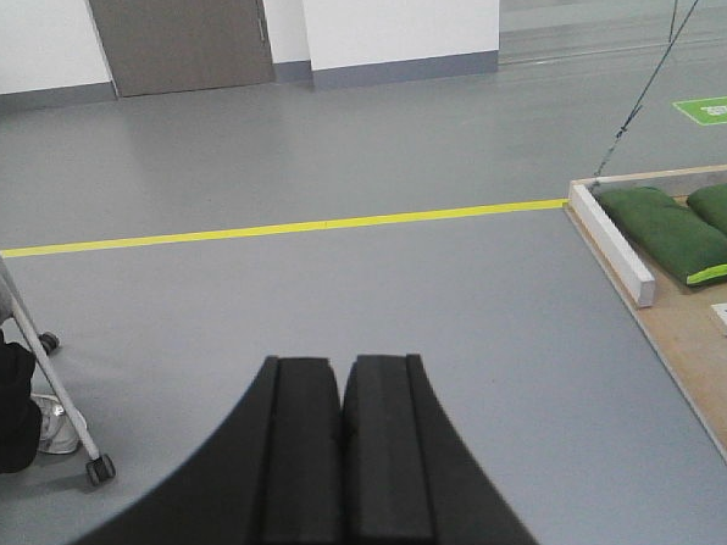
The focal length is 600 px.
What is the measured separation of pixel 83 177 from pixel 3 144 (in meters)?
0.813

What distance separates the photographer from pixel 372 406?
4.27 inches

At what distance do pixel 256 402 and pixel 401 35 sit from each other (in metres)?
3.153

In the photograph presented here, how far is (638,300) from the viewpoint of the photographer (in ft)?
4.775

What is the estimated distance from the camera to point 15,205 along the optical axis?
2.360 m

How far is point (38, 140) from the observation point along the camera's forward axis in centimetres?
298.3

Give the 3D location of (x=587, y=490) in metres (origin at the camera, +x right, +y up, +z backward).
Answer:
(0.392, -0.382, -1.104)

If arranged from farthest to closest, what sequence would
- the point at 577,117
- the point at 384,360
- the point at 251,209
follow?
the point at 577,117
the point at 251,209
the point at 384,360

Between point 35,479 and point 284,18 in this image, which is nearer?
point 35,479

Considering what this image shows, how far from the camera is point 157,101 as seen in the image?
10.873ft

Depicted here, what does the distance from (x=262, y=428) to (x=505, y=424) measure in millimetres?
1207

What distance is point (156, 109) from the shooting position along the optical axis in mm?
3208

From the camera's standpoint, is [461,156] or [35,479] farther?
[461,156]

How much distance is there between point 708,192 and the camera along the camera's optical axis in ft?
5.646

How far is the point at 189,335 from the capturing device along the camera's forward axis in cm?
157.0

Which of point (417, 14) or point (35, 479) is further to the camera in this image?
point (417, 14)

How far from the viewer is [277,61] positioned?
3319mm

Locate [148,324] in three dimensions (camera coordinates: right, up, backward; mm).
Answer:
(-581, -141, -1628)

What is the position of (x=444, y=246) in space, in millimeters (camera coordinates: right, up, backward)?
(239, 76, -1793)

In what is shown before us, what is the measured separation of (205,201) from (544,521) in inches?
63.52

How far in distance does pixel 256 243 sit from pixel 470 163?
2.826 feet

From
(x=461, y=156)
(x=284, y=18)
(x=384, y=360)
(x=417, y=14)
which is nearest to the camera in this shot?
(x=384, y=360)

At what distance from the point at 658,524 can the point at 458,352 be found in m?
0.516
